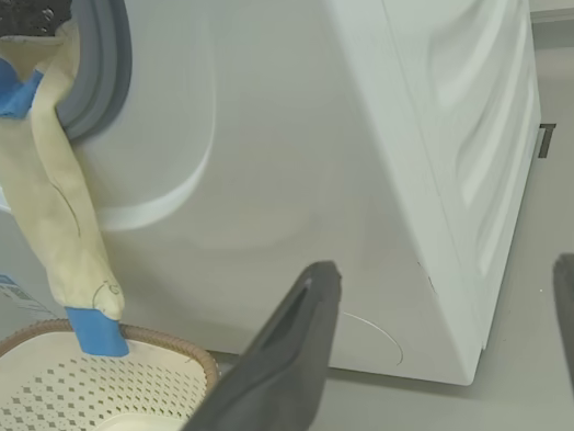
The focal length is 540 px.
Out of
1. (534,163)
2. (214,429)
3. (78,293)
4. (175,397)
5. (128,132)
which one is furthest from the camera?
(534,163)

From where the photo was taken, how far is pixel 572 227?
58.5 cm

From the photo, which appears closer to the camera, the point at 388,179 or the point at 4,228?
the point at 388,179

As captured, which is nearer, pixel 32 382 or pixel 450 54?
pixel 450 54

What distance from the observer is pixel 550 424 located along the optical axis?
442mm

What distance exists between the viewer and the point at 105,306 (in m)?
0.53

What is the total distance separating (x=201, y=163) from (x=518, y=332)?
1.149ft

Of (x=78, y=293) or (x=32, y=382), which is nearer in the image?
(x=78, y=293)

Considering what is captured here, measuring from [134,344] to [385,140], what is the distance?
1.129 ft

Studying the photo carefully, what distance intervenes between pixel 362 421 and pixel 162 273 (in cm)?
23.5

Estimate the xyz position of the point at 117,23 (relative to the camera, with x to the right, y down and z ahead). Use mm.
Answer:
(-99, -116, 362)

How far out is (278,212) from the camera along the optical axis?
399 millimetres

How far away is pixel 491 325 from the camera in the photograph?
0.52m

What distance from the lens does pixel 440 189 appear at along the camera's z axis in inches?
15.25

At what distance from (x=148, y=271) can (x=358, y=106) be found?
0.32 meters

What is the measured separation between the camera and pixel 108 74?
0.40 m

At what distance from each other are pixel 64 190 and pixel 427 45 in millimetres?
304

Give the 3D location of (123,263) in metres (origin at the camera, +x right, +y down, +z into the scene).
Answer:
(-0.145, 0.044, 0.562)

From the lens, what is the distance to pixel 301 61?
11.41 inches

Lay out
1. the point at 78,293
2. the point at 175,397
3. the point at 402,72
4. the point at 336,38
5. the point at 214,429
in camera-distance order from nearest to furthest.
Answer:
1. the point at 214,429
2. the point at 336,38
3. the point at 402,72
4. the point at 78,293
5. the point at 175,397

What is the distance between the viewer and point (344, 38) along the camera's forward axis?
0.892ft

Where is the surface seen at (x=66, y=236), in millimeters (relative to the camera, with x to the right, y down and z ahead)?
(-178, 17, 518)
